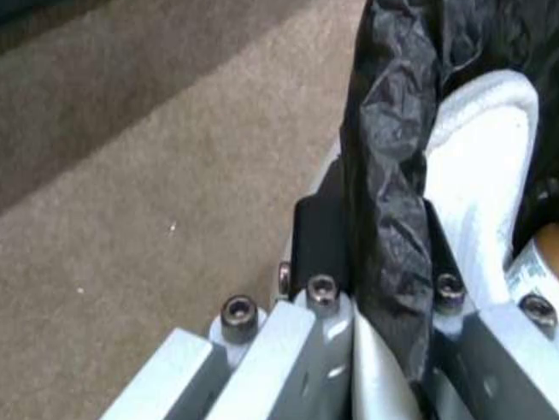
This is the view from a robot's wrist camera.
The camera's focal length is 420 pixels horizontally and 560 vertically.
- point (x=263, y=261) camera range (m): 0.455
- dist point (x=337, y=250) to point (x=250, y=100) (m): 0.426
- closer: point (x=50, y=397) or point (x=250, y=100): point (x=50, y=397)
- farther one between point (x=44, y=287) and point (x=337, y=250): point (x=44, y=287)
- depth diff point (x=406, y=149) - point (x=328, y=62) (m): -0.472
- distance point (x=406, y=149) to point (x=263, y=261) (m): 0.363
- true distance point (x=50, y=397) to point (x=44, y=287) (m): 0.072
